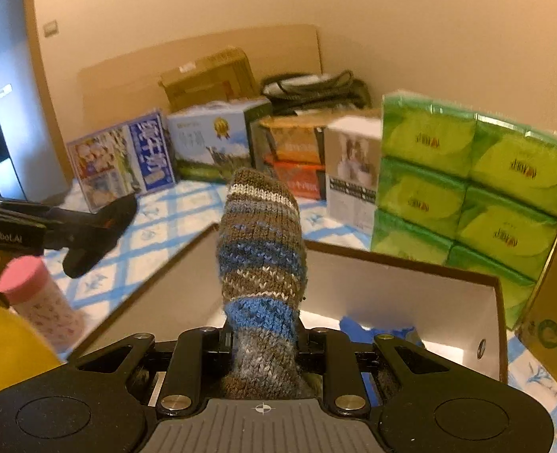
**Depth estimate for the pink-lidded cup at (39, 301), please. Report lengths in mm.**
That's 304 millimeters.

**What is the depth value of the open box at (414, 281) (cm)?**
Around 27.7 centimeters.

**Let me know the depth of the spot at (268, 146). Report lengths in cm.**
Around 65.8 centimeters.

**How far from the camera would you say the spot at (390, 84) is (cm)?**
Roughly 112.0 centimeters from the viewpoint.

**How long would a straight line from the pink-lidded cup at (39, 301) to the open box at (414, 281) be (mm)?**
About 472 millimeters.

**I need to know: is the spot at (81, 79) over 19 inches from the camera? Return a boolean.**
True

